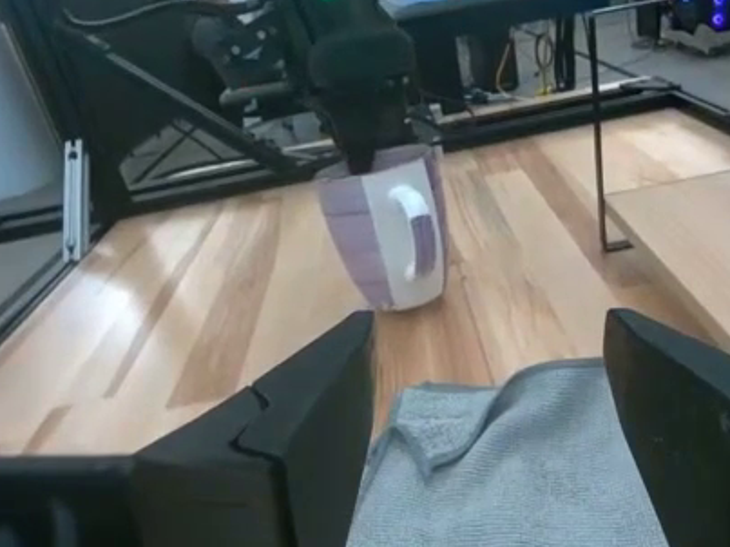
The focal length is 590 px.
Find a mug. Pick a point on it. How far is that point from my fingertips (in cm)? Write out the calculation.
Where the fingertips would meet: pixel (493, 330), depth ≈ 10.9 cm
Mug: pixel (390, 230), depth ≈ 38.3 cm
Ahead = object depth - fingertip depth = 38.3 - 10.9 = 27.4 cm
Right of the fingertips ≈ -4.0 cm
Down from the fingertips ≈ -1.8 cm
Straight-line distance = √(ahead² + right² + down²) = √(27.4² + (-4.0)² + (-1.8)²) = 27.7 cm
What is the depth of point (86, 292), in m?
0.568
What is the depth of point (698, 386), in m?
0.075
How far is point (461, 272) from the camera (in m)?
0.475
